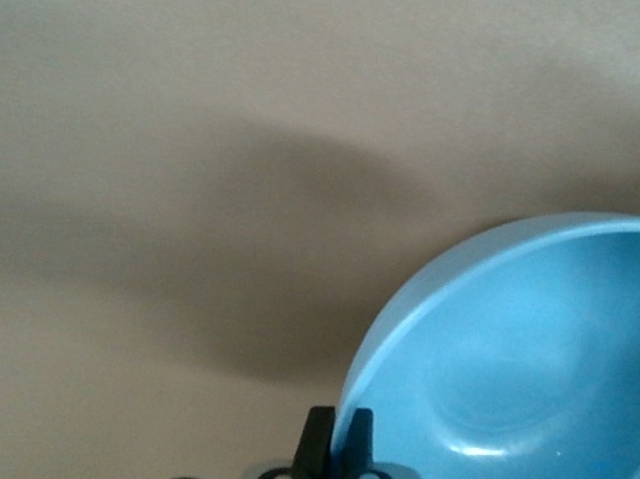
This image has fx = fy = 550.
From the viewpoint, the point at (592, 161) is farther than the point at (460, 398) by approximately 9.2 cm.
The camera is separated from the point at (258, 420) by 32.0 cm.
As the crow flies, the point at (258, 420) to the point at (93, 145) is 17.1 cm.
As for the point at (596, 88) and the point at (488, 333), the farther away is the point at (596, 88).
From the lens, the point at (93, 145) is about 26.8 cm away.
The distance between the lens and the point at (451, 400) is 18.4 cm.
